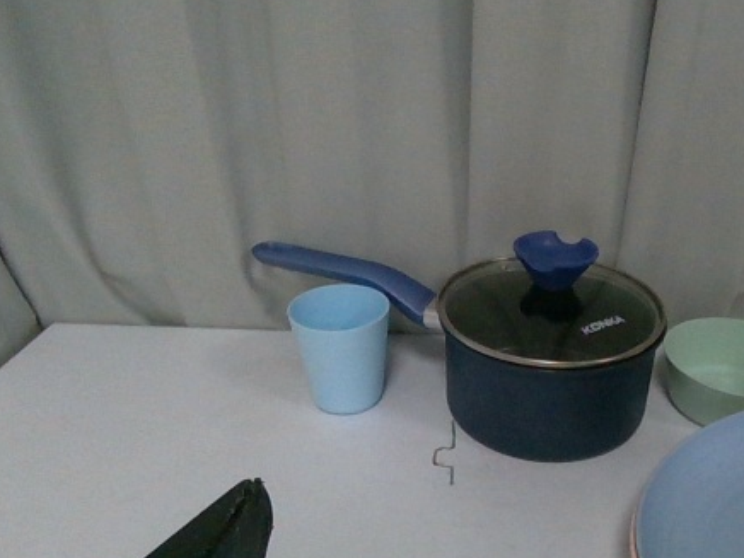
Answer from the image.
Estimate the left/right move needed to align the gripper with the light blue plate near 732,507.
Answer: 0.161 m to the right
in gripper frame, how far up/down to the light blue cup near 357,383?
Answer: 0.222 m down
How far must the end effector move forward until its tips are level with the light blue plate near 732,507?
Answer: 0.251 m
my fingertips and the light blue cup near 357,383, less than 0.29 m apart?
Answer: nope
